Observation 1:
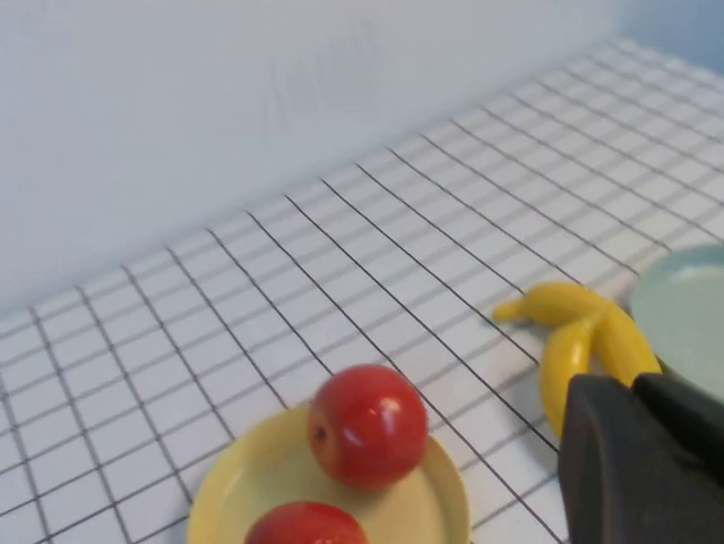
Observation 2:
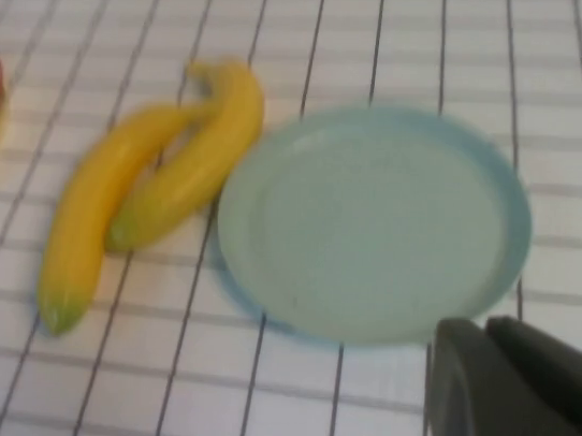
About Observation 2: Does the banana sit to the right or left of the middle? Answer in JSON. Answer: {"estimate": "left"}
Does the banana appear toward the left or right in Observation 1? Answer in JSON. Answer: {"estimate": "right"}
